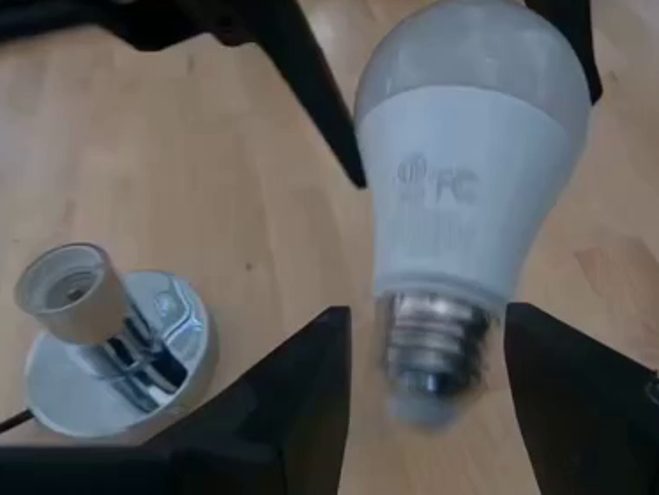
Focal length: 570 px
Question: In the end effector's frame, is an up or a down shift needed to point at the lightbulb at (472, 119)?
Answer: For pointing at the lightbulb at (472, 119), the required vertical shift in the end effector's frame is up.

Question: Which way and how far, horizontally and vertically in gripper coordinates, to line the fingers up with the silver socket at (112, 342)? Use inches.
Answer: Move the gripper 5.4 inches to the left and 3.4 inches down.

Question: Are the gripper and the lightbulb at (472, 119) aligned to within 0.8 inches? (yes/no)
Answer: no

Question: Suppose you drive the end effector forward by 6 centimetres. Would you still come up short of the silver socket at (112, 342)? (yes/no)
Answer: yes

